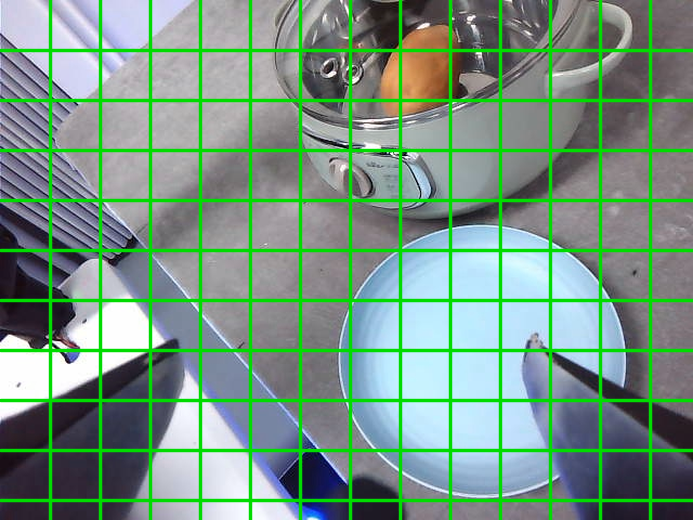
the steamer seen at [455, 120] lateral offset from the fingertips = Right by 6.6 cm.
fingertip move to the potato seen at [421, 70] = Right by 5.3 cm / up by 7.1 cm / forward by 29.8 cm.
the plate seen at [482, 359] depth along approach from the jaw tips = 19.6 cm.
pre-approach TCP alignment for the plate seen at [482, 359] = Right by 9.5 cm / down by 12.9 cm.
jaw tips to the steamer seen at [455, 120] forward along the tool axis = 21.7 cm.
